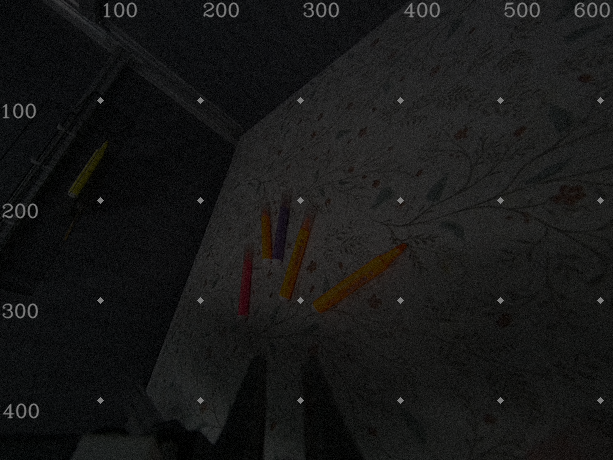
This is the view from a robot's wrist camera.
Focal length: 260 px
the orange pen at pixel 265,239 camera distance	44.0 cm
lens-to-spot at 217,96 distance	76.4 cm
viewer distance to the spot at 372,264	27.0 cm
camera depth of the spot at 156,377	55.4 cm
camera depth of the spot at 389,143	33.9 cm
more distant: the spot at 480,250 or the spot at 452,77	the spot at 452,77
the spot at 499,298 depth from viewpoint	20.0 cm
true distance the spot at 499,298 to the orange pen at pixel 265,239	32.1 cm
